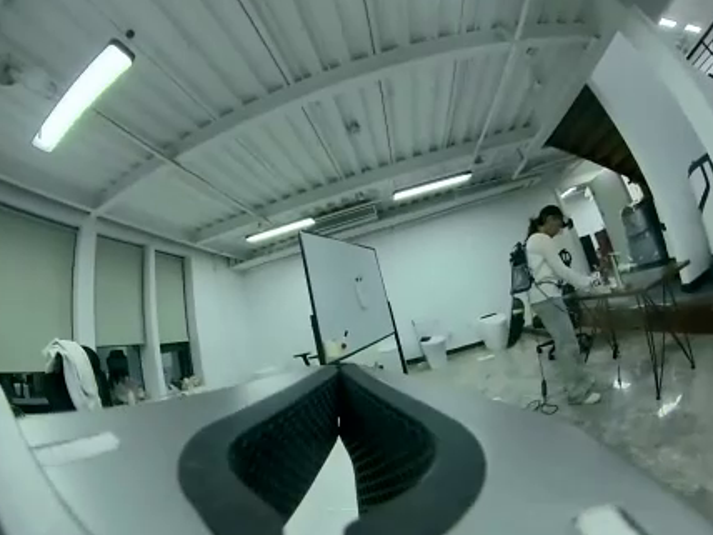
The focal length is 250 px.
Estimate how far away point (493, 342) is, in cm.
351.6
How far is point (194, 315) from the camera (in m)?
3.87
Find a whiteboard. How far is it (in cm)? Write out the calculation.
Location: (347, 294)
Opposite edges: (339, 241), (359, 350)
Span in pixels = √((359 - 339)² + (350 - 241)²) = 111 px
Physical span ≈ 90.0 cm
Distance = focal length × physical span / span in pixels = 250 × 90.0 / 111 = 202.7 cm
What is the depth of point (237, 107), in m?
1.98
